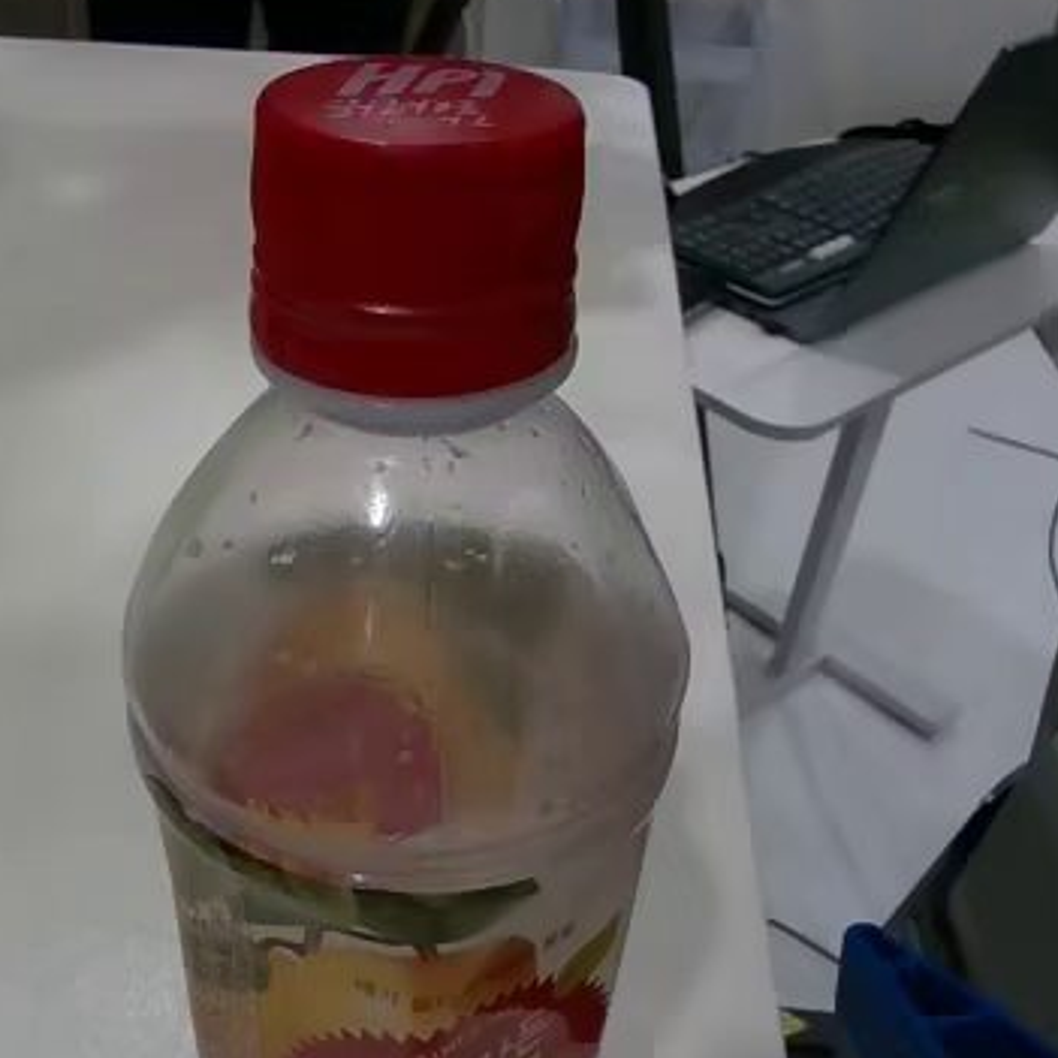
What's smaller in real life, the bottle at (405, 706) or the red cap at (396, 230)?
red cap
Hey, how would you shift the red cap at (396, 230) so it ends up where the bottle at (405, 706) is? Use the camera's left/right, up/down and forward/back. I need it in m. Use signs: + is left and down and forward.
-0.001, 0.041, 0.020
